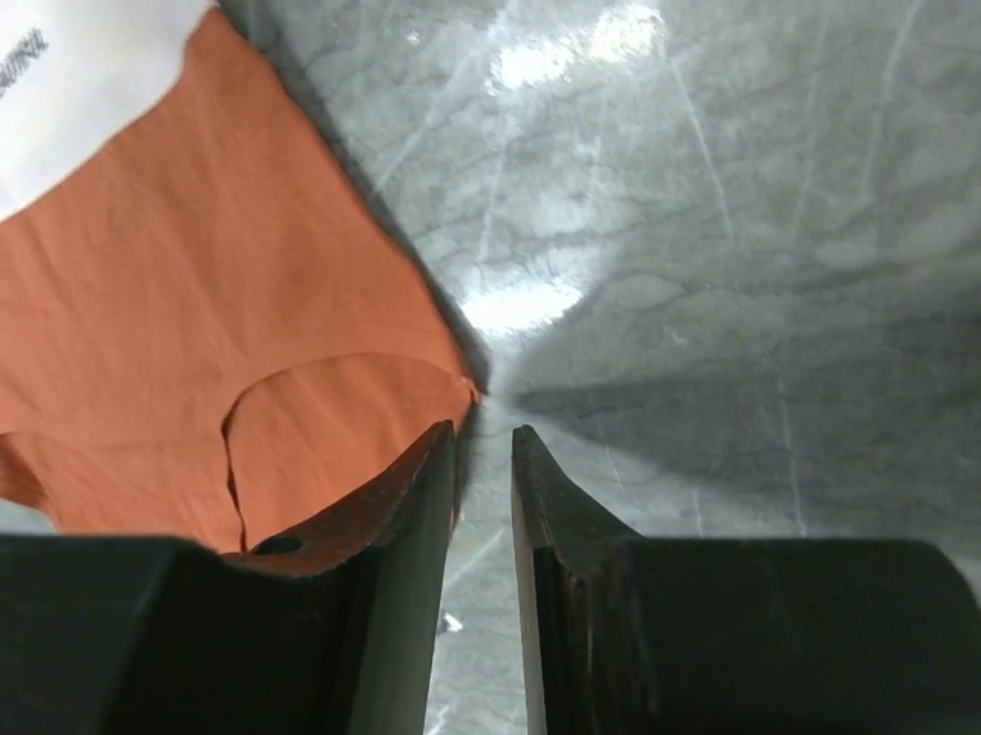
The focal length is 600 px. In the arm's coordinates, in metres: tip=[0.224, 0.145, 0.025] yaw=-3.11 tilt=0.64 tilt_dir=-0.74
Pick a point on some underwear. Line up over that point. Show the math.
Underwear: pixel (226, 351)
Where the gripper would land: (511, 411)
Offset right in the picture ≈ -0.108 m
Offset up in the picture ≈ -0.004 m
Picture right, in the arm's axes = (cos(yaw), sin(yaw)) = (cos(-3.11), sin(-3.11)) = (-1.000, -0.032)
Picture up, in the arm's axes = (-sin(yaw), cos(yaw)) = (0.032, -1.000)
Move = offset right · picture right + offset up · picture up = -0.108 · (-1.000, -0.032) + (-0.004) · (0.032, -1.000) = (0.108, 0.007) m
Target = tip + move = (0.224, 0.145) + (0.108, 0.007) = (0.332, 0.152) m
Length of the move = √(0.108² + 0.007²) = 0.108 m
Lined up before the move (within 0.02 m)? 0.108 ≥ 0.02, so no
